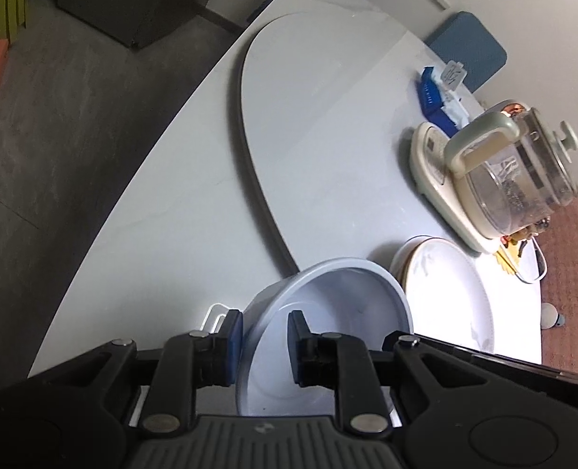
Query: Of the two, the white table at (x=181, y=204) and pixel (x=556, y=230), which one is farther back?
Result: pixel (x=556, y=230)
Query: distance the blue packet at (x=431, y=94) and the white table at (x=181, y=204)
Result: 0.58 metres
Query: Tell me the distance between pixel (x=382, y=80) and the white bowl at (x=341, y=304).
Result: 0.56 metres
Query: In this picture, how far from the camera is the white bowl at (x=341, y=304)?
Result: 0.20 metres
